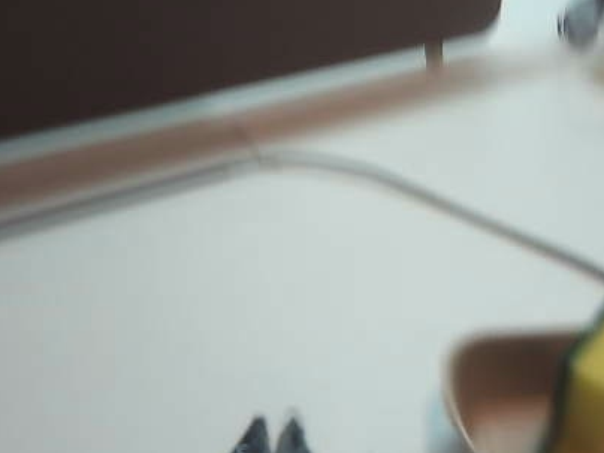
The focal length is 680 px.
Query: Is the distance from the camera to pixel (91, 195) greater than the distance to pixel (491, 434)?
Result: yes
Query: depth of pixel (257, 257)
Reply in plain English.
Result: The camera is separated from pixel (257, 257) by 23.4 inches.
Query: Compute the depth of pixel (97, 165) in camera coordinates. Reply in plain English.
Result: Measured from the camera, pixel (97, 165) is 28.5 inches away.
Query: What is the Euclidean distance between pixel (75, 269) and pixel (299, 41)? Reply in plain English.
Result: In the real scene, pixel (75, 269) and pixel (299, 41) are separated by 14.8 inches, point to point.
